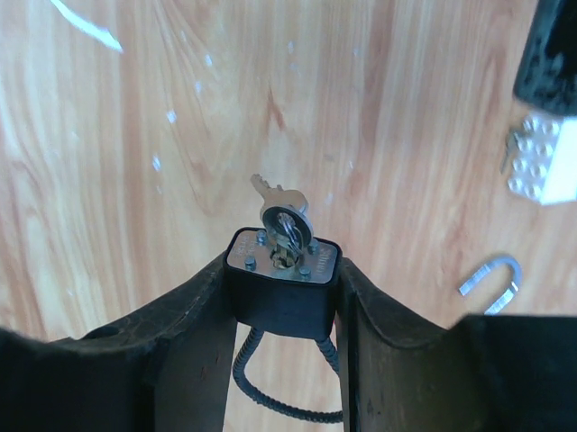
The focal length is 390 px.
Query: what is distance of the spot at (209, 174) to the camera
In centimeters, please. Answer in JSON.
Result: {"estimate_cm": 22.4}
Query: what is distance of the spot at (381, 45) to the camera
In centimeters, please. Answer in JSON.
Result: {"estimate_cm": 22.7}
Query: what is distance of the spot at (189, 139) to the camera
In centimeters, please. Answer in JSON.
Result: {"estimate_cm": 21.3}
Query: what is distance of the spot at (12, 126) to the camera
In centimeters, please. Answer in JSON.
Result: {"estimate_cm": 18.4}
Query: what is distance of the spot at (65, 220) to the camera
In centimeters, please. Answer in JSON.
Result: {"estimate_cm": 20.8}
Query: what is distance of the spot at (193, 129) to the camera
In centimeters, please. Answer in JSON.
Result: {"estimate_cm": 21.1}
